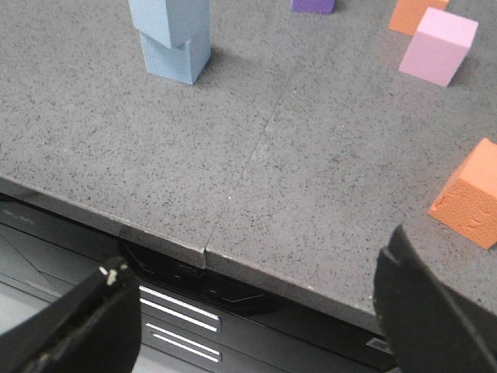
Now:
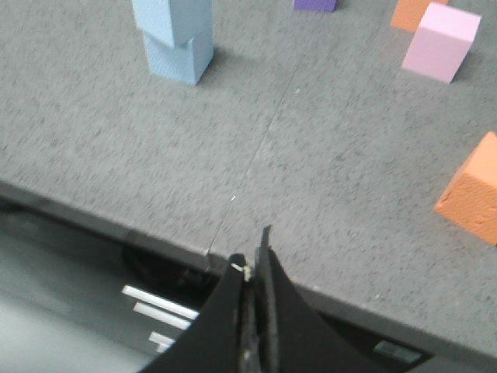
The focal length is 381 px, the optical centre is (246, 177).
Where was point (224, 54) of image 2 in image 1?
[221, 54]
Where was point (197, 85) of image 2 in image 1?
[194, 85]
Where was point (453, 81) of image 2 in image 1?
[449, 86]
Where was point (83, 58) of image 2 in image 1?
[80, 56]
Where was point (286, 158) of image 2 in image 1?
[282, 159]
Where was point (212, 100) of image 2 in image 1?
[209, 100]
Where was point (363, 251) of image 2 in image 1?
[358, 253]
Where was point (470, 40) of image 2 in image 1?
[468, 45]
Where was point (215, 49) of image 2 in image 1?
[212, 49]
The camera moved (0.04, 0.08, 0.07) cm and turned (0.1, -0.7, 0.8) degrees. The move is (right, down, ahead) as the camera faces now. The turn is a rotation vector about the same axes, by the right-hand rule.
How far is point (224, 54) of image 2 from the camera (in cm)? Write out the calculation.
In image 1: (221, 54)
Lens distortion: small
With the camera's turn undone = (221, 54) rotated by (-0.1, 0.7, -0.8) degrees = (224, 55)
Shift in y = 55 - 54 = 1 px, too small to triangulate
Estimated depth ≈ 49.8 cm
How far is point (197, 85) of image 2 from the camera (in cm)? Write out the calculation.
In image 1: (194, 85)
Lens distortion: small
With the camera's turn undone = (194, 85) rotated by (-0.1, 0.7, -0.8) degrees = (197, 87)
Shift in y = 87 - 85 = 2 px, too small to triangulate
Estimated depth ≈ 46.0 cm
